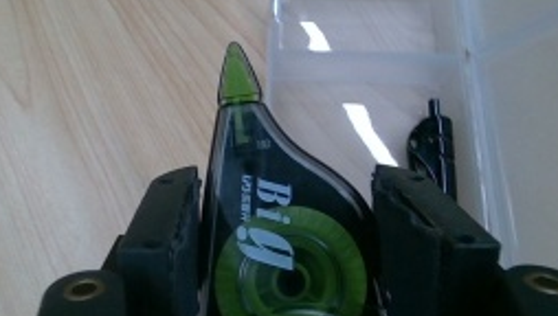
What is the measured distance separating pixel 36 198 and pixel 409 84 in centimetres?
14.8

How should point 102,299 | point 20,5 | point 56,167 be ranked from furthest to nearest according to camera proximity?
point 20,5, point 56,167, point 102,299

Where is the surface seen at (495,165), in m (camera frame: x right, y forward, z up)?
(0.079, 0.181, -0.003)

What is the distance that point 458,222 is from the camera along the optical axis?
0.076 metres

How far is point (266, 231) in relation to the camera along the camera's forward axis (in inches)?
3.41

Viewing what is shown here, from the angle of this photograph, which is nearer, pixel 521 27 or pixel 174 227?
pixel 174 227

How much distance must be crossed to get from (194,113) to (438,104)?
0.092 meters

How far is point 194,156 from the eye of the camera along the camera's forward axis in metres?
0.178

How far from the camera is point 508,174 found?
0.180m

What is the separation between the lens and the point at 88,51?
0.192 metres

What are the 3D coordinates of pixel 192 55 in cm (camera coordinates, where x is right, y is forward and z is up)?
(-3.6, 19.3, 4.1)

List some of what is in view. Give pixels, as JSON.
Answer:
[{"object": "clear plastic box", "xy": [398, 71]}]

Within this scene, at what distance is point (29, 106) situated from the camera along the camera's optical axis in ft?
0.598

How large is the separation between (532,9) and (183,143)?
155 mm

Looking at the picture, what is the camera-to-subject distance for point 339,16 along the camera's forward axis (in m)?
0.203

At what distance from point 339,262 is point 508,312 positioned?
0.094 feet

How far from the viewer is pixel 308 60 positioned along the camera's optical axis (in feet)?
0.637

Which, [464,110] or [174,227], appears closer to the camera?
[174,227]
